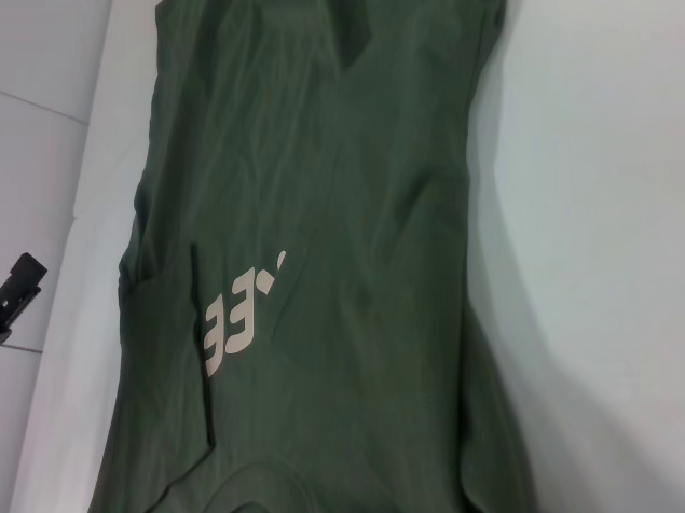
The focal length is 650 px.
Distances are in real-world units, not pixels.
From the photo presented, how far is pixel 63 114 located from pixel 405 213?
3.094ft

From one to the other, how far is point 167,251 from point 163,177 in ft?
0.234

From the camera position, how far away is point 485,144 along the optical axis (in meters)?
0.270

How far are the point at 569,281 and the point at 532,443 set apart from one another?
0.055 m

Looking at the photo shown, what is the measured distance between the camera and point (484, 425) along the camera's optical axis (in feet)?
0.752

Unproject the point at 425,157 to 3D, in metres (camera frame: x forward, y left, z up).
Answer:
(0.288, -0.037, 0.044)

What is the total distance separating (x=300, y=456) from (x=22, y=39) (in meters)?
0.999

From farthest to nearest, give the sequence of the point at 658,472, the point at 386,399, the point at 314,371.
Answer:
1. the point at 314,371
2. the point at 386,399
3. the point at 658,472

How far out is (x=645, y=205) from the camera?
0.203 metres

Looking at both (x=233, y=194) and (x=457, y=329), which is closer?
(x=457, y=329)

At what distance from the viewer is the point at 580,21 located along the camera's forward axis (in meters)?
0.244

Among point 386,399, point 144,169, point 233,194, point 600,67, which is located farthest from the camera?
point 144,169

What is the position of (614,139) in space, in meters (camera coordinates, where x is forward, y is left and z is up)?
(0.219, -0.090, 0.039)

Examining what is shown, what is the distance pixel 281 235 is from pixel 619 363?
0.774 feet

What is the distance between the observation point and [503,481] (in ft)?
0.712

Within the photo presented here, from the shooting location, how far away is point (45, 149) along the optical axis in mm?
1040

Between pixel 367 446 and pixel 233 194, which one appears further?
pixel 233 194

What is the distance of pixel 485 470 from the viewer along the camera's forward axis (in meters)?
0.222

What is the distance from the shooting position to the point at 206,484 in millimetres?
395

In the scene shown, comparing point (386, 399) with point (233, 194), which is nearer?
point (386, 399)

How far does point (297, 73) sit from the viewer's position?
1.424 feet

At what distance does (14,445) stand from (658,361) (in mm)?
921

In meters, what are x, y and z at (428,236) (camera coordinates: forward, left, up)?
(0.274, -0.036, 0.008)
